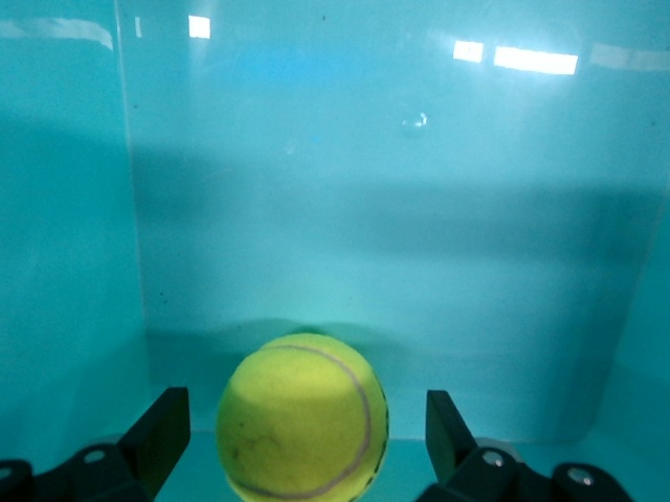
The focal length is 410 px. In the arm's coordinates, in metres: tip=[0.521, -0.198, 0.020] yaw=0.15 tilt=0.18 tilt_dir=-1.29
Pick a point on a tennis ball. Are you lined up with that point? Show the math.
Tennis ball: pixel (304, 416)
Spot straight below the gripper: (310, 399)
Offset right in the picture ≈ -0.001 m
Offset up in the picture ≈ 0.010 m (measured parallel to the ground, though from here the point appears below the landing spot)
Picture right, in the arm's axes = (cos(yaw), sin(yaw)) = (cos(0.15), sin(0.15)) = (0.989, 0.149)
Picture up, in the arm's axes = (-sin(yaw), cos(yaw)) = (-0.149, 0.989)
Move = offset right × picture right + offset up × picture up = -0.001 × (0.989, 0.149) + 0.010 × (-0.149, 0.989) = (-0.002, 0.010) m
Target = tip + move = (0.521, -0.198) + (-0.002, 0.010) = (0.519, -0.188) m
Distance to move = √((-0.002)² + 0.010²) = 0.010 m
Lined up (within 0.02 m)? 0.010 < 0.02, so yes
